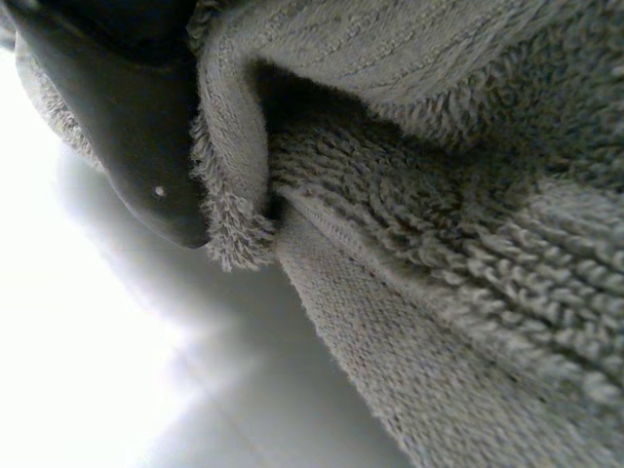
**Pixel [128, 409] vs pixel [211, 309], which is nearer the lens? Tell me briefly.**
The closer one is pixel [128, 409].

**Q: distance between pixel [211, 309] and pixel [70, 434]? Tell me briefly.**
12.5 centimeters or so.

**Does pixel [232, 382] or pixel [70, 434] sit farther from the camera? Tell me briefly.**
Pixel [232, 382] is farther.

